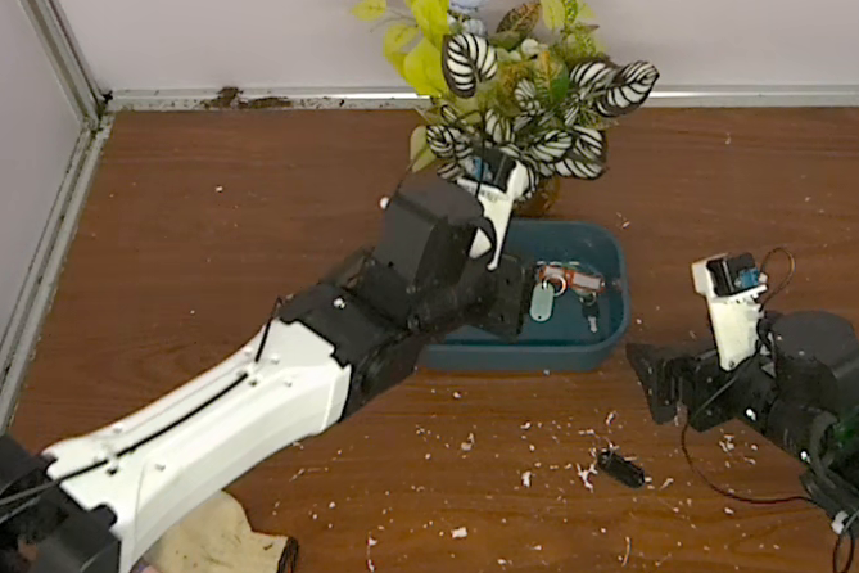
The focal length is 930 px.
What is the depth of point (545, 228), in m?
1.119
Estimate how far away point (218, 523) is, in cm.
87.9
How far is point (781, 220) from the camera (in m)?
1.117
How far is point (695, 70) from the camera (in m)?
1.237
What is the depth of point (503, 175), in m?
0.742
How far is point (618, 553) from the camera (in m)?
0.864
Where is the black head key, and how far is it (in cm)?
(615, 465), 90.9 cm
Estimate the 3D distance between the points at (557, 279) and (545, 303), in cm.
3.5
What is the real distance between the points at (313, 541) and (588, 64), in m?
0.530
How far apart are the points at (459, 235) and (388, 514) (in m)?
0.377
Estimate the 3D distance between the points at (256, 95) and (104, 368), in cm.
43.9
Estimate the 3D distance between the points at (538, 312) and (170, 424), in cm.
57.3
